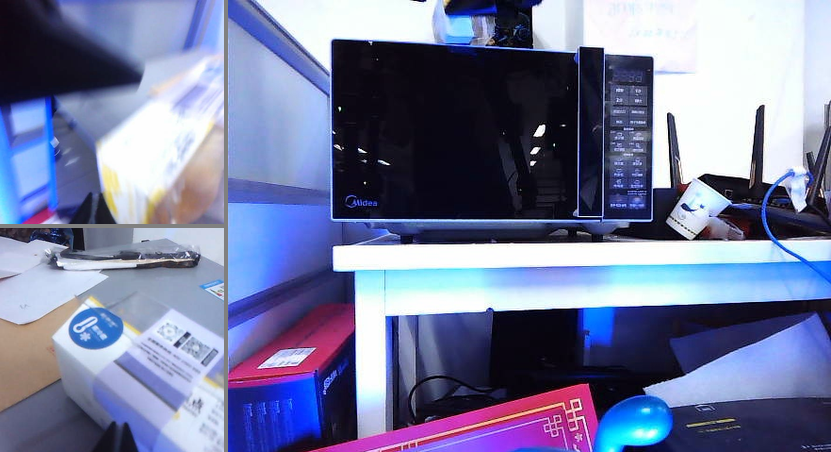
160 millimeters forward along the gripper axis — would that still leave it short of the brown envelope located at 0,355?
no
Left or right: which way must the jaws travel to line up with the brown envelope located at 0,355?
Left, that's it.
